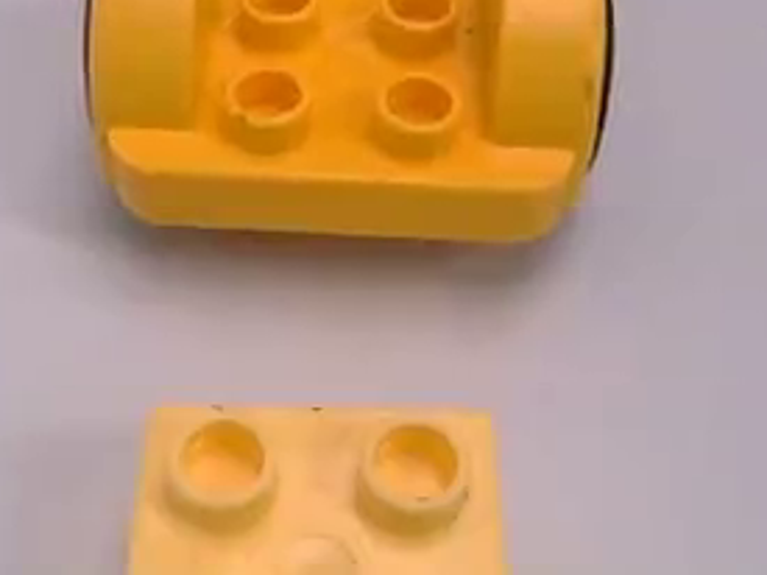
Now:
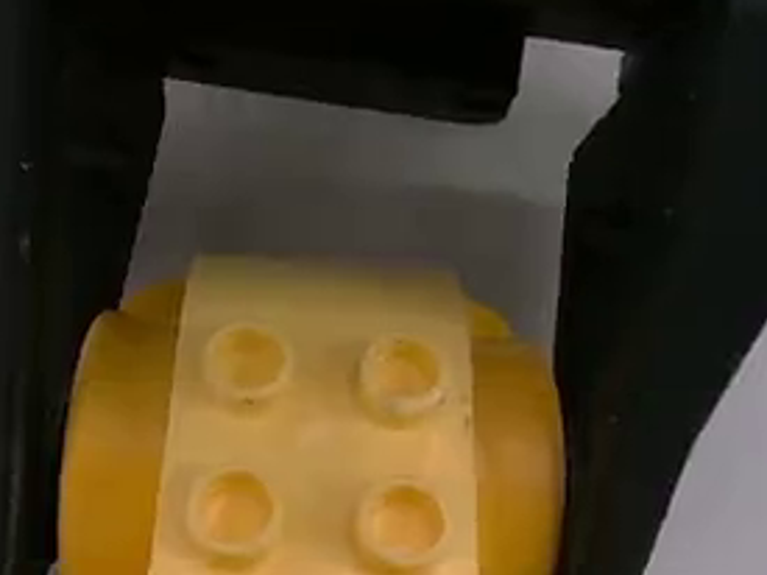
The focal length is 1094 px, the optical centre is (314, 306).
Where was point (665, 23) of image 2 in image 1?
moved
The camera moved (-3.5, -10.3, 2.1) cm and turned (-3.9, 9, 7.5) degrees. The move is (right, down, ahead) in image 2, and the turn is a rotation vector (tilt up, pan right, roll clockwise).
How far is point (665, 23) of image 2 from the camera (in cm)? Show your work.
Match in image 1: it moved, so can't triangulate
Estimated depth ≈ 11.1 cm
